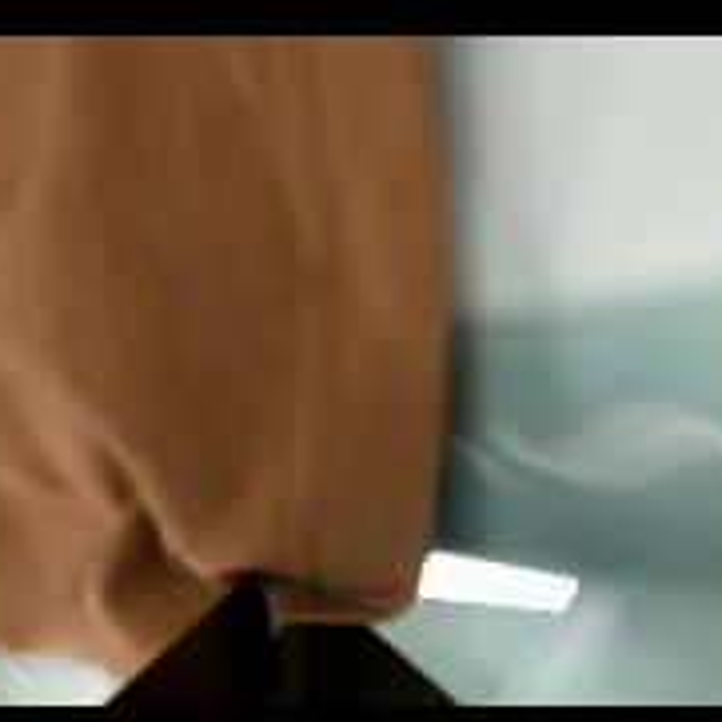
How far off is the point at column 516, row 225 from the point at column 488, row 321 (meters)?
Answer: Roughly 0.016 meters.
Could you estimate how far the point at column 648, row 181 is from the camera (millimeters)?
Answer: Roughly 112 millimeters.
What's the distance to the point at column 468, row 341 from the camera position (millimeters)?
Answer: Roughly 140 millimeters.
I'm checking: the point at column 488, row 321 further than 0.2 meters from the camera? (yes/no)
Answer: No.
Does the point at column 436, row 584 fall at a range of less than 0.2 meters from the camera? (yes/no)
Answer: Yes.
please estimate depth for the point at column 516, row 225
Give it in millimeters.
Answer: Roughly 126 millimeters.
